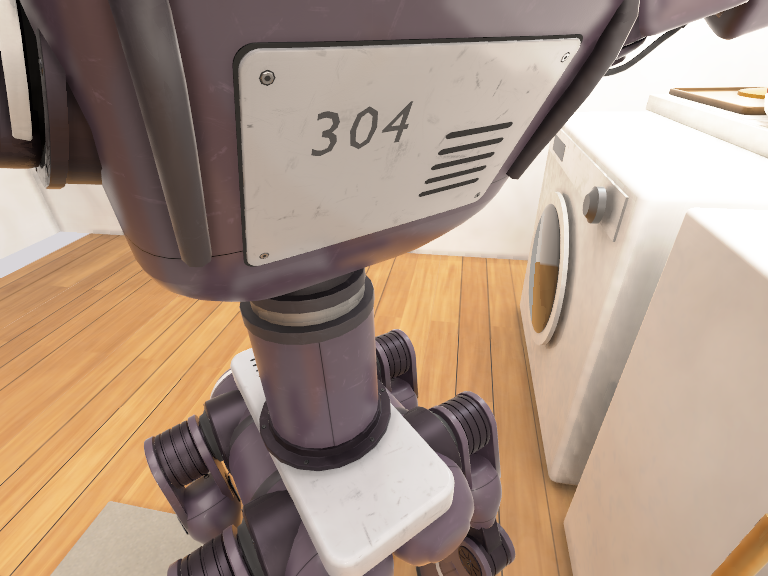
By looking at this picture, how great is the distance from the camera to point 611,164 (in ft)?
2.738

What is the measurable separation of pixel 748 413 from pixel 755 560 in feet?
0.506

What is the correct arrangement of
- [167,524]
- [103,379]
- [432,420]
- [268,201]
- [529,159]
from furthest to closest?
[103,379]
[167,524]
[432,420]
[529,159]
[268,201]

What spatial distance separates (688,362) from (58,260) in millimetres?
3073

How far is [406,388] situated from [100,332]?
163.0 centimetres

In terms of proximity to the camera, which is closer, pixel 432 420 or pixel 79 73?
pixel 79 73

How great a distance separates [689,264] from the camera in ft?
1.815

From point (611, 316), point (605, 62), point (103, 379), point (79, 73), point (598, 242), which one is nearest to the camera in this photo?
point (79, 73)

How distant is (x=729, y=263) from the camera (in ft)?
1.549

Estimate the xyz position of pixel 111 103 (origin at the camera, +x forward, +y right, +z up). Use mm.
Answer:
(138, -95, 65)

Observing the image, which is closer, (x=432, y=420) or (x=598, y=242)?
(x=432, y=420)

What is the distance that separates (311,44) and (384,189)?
107 millimetres

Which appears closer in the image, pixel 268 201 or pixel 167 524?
pixel 268 201

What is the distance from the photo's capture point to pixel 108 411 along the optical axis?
1.387 meters

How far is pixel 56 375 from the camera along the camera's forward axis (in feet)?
5.086

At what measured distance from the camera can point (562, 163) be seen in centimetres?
121.7

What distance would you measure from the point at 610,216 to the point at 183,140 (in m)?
0.844

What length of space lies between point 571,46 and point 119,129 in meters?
0.233

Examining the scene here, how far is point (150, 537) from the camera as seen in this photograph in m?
1.006

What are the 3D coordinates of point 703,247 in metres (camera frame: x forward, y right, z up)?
(0.525, 0.426, 0.054)

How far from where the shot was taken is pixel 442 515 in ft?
1.705

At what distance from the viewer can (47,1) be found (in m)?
0.113

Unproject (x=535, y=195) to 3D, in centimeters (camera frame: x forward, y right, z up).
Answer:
(204.8, 78.9, 48.2)
